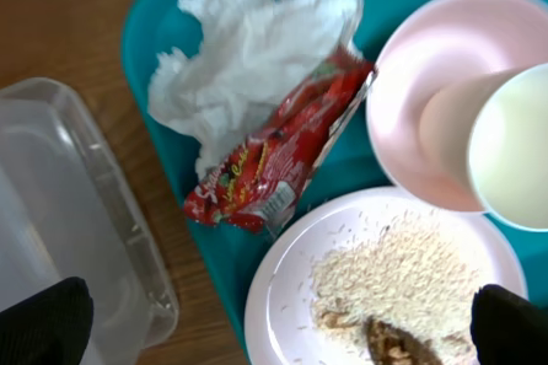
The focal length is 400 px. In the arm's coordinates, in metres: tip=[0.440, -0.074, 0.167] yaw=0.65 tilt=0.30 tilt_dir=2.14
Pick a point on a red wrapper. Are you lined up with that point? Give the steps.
Red wrapper: at (246, 194)
Spot straight below the gripper: (276, 177)
Offset right in the image ≈ -0.017 m
Offset up in the image ≈ -0.011 m
Image right, in the arm's axes = (cos(yaw), sin(yaw)) = (cos(0.65), sin(0.65)) = (0.796, 0.605)
Image up, in the arm's axes = (-sin(yaw), cos(yaw)) = (-0.605, 0.796)
Move = offset right × image right + offset up × image up = -0.017 × (0.796, 0.605) + (-0.011) × (-0.605, 0.796) = (-0.007, -0.019) m
Goal = tip + move = (0.440, -0.074) + (-0.007, -0.019) = (0.433, -0.093) m
Length of the move = √((-0.007)² + (-0.019)²) = 0.02025 m
Lined up (within 0.02 m)? 0.02025 ≥ 0.02, so no
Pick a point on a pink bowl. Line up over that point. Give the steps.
Pink bowl: at (485, 30)
Spot straight below the gripper: (276, 177)
Offset right in the image ≈ 0.119 m
Offset up in the image ≈ 0.087 m
Image right, in the arm's axes = (cos(yaw), sin(yaw)) = (cos(0.65), sin(0.65)) = (0.796, 0.605)
Image up, in the arm's axes = (-sin(yaw), cos(yaw)) = (-0.605, 0.796)
Move = offset right × image right + offset up × image up = 0.119 × (0.796, 0.605) + 0.087 × (-0.605, 0.796) = (0.042, 0.141) m
Goal = tip + move = (0.440, -0.074) + (0.042, 0.141) = (0.482, 0.067) m
Length of the move = √(0.042² + 0.141²) = 0.147 m
Lined up before moving (within 0.02 m)? 0.147 ≥ 0.02, so no
